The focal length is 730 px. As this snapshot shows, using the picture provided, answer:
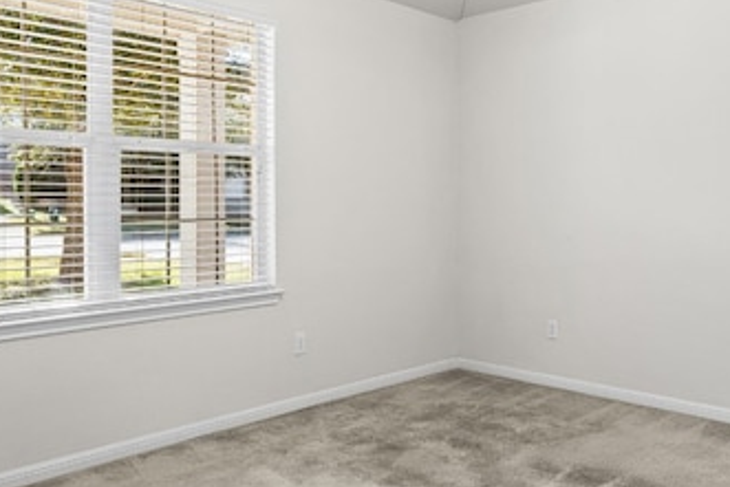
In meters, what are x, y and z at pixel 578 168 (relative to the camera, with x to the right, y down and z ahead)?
(1.35, -0.48, 4.49)

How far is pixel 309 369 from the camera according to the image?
4.32 meters

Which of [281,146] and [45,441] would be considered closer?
[45,441]

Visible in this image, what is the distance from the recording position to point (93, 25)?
11.0ft

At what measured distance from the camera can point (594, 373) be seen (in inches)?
176

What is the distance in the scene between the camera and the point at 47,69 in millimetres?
3228

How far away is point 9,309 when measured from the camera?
10.5 ft

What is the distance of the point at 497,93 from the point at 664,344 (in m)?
1.97

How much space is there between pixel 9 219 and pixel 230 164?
1.16m

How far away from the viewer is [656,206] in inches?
163

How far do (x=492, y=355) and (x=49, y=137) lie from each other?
314 cm

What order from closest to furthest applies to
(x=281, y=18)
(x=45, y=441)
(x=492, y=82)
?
1. (x=45, y=441)
2. (x=281, y=18)
3. (x=492, y=82)

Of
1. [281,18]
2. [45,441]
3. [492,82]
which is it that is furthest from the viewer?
[492,82]

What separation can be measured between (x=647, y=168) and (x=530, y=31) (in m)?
1.23

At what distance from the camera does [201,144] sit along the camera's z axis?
12.5 ft

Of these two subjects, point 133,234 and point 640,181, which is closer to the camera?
point 133,234

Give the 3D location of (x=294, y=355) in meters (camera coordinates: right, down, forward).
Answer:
(-0.39, 0.64, 4.23)

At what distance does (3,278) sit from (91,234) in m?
0.41

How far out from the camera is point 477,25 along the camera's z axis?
4999 mm

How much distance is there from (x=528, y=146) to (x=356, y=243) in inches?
51.9

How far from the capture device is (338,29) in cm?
439

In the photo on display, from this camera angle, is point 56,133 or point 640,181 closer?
point 56,133

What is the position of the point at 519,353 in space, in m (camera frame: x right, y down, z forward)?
(1.05, 0.73, 4.87)
